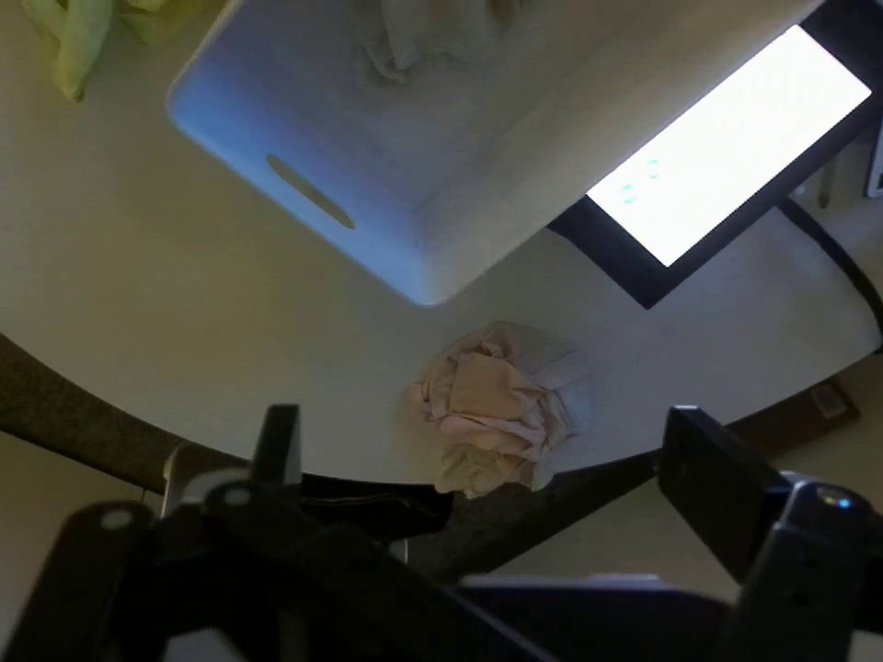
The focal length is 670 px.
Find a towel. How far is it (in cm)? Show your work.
Location: (502, 389)
Edge pixels: (434, 426), (588, 384)
Size in pixels = √((588 − 434)² + (426 − 384)²) = 160 px
True size ≈ 21.4 cm
Depth = focal length × true size ÷ size in pixels = 670 × 21.4 ÷ 160 = 89.6 cm
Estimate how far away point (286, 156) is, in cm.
59.4
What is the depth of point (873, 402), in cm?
163.8
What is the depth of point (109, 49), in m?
0.60
